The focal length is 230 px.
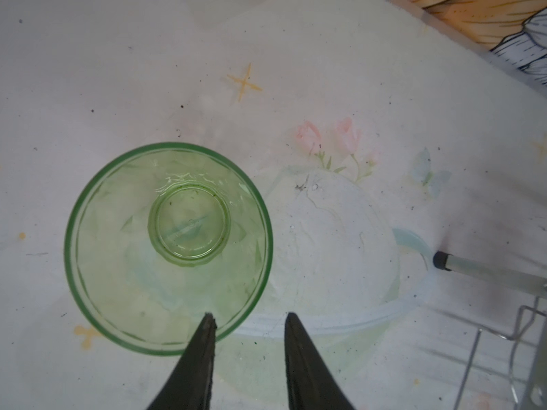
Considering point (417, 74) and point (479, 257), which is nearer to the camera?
point (417, 74)

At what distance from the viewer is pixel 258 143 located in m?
0.192

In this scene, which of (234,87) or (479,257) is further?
(479,257)

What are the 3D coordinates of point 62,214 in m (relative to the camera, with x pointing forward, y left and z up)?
(0.154, 0.154, -0.006)

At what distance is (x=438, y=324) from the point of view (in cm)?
25.0

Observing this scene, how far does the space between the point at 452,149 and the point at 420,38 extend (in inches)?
4.16

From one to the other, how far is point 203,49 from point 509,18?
29.4 centimetres

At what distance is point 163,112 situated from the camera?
170 millimetres

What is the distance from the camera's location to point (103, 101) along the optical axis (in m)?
0.158

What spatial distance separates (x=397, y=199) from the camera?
0.759 feet

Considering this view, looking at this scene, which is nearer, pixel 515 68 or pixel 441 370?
pixel 441 370

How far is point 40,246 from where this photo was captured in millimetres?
151

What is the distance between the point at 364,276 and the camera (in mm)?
225

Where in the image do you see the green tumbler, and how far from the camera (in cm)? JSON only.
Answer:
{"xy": [168, 248], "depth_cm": 17.4}

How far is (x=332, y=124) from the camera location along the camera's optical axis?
21.0 cm

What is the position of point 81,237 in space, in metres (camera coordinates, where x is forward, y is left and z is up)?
(0.085, 0.076, -0.012)

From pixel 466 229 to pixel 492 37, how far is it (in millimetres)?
192

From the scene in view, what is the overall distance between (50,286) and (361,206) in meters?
0.257
